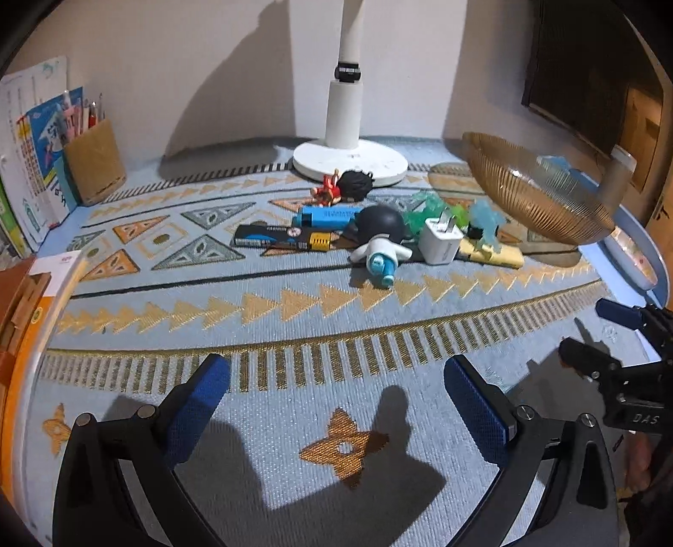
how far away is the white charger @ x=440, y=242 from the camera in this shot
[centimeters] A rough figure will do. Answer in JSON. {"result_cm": 19}
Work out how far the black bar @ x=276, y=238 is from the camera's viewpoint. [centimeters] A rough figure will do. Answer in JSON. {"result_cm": 20}
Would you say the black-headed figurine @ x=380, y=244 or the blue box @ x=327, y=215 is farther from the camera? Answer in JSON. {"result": "blue box"}
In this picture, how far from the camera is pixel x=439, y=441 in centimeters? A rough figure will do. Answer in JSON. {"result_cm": 11}
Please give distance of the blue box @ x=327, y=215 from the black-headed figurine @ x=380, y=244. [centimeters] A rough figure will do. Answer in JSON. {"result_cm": 7}
